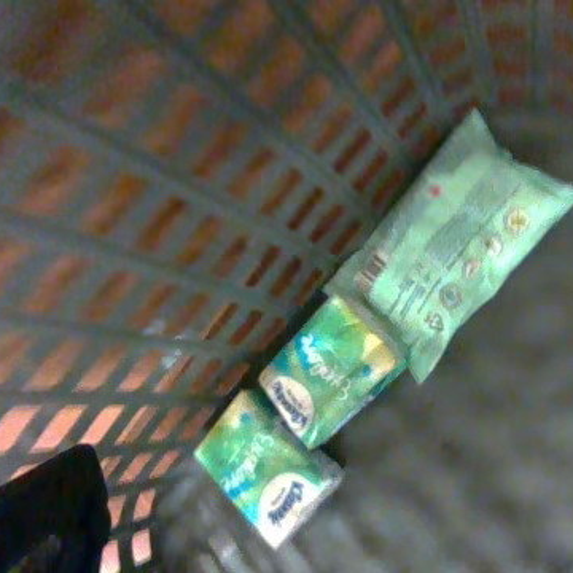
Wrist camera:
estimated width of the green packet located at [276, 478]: 5.1cm.
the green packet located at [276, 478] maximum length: 7.7cm.
